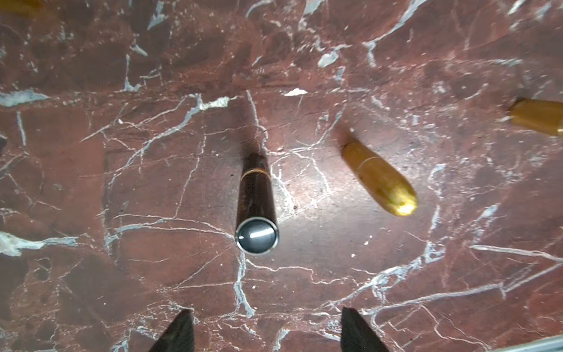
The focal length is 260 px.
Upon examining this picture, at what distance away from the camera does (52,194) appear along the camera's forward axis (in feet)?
0.595

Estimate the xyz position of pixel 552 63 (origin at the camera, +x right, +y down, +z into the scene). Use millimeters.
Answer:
(180, -71, 182)

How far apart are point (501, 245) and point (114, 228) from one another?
32.6cm

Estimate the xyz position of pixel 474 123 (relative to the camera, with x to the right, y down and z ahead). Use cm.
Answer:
(13.8, -3.6, 19.2)

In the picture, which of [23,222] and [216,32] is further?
[23,222]

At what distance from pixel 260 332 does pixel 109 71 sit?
0.795 feet

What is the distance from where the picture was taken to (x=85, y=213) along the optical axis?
18.9 centimetres

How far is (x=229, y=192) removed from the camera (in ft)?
0.637

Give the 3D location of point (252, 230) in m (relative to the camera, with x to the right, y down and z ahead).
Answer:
(-0.013, 0.023, 0.114)

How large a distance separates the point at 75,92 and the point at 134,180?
0.210 feet

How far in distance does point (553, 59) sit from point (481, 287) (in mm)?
185

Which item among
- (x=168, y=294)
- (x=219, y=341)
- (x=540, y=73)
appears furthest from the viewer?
(x=219, y=341)

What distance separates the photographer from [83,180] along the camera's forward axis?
0.590 ft

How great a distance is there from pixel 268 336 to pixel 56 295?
0.636 ft

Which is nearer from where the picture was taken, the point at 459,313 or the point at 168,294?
the point at 168,294

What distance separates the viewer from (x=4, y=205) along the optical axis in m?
0.181

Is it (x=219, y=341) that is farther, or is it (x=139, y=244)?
(x=219, y=341)

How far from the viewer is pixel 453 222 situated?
22.3 centimetres

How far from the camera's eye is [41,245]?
0.196 m

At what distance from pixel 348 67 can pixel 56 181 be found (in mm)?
218

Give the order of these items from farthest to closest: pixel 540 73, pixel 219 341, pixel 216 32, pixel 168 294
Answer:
pixel 219 341 > pixel 168 294 > pixel 540 73 > pixel 216 32

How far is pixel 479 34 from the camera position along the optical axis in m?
0.171

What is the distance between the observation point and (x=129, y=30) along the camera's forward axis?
14.9 centimetres
